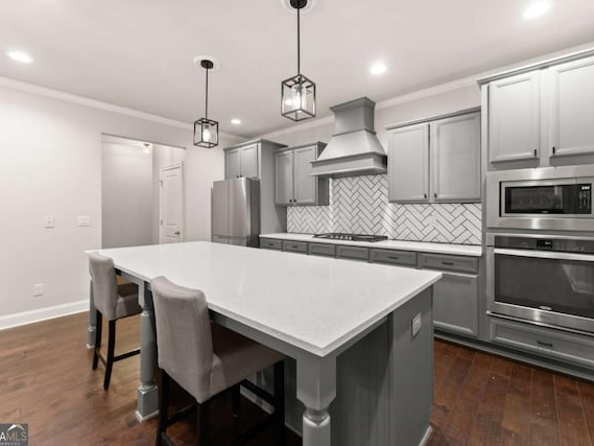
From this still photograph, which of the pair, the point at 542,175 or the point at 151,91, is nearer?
the point at 542,175

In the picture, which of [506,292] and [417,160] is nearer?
[506,292]

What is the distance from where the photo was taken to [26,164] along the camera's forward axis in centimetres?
331

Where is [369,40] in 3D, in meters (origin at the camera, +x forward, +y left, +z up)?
(2.46, -0.61, 1.54)

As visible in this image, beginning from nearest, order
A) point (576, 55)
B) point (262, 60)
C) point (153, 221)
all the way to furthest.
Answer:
point (576, 55) → point (262, 60) → point (153, 221)

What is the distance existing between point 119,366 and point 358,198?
3238 mm

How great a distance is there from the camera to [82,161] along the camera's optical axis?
3.71 metres

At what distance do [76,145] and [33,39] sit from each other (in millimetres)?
1472

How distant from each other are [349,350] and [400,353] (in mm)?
213

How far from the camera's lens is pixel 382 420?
120 cm

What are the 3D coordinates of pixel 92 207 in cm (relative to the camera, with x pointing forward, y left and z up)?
(378, 268, 20)

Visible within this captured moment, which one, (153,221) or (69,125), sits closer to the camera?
(69,125)

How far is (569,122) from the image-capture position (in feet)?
7.06

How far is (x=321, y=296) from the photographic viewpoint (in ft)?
4.08

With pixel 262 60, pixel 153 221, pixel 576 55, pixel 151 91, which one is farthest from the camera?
pixel 153 221

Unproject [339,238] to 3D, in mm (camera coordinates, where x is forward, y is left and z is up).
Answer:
(3847, -565, -208)

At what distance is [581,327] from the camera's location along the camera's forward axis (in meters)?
2.11

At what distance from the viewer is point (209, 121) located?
101 inches

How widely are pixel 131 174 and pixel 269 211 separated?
3.38m

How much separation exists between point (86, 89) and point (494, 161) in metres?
4.37

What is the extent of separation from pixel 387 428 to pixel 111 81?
3.96 m

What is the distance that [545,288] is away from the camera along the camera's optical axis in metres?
2.25

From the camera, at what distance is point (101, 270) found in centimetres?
197
